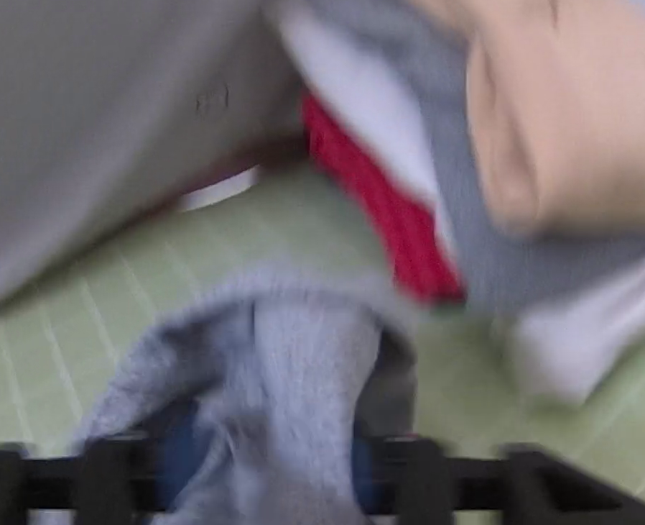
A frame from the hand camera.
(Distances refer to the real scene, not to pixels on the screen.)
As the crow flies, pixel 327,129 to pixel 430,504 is 0.346 meters.
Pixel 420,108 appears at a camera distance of 0.304 meters.
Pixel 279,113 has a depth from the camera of 0.468 meters.
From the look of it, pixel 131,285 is 0.395 meters from the camera.
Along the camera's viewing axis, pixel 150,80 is 0.353 meters out.
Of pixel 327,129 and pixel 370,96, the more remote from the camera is pixel 327,129.
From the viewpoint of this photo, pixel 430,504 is 0.070 meters away.
